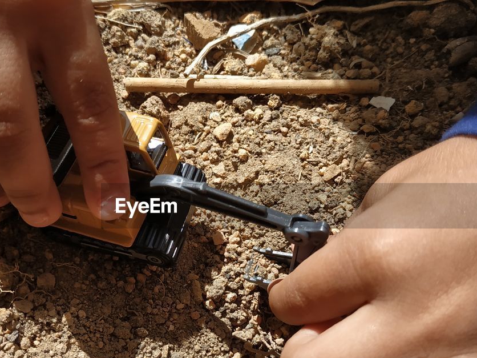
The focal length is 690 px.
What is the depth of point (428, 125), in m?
0.20
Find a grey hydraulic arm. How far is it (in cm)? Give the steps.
Pixel: (242, 210)
Opposite edges: (133, 184), (323, 244)
Span in the image = √((323 - 133)² + (244 - 184)²) = 199 px
Actual span ≈ 4.9 cm
Depth = focal length · actual span / span in the image = 690 · 4.9 / 199 = 17.0 cm
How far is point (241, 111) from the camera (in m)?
0.22
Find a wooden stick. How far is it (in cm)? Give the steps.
Pixel: (249, 85)
Opposite edges: (124, 85), (379, 88)
Span in the image = √((379 - 124)² + (88 - 85)²) = 255 px
Actual span ≈ 7.9 cm
Depth = focal length · actual span / span in the image = 690 · 7.9 / 255 = 21.4 cm
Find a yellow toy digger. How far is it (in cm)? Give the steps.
Pixel: (164, 186)
Opposite edges: (54, 173), (324, 241)
Span in the image = √((324 - 54)² + (241 - 173)²) = 278 px
Actual span ≈ 7.3 cm
Depth = focal length · actual span / span in the image = 690 · 7.3 / 278 = 18.1 cm
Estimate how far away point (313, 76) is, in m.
0.22
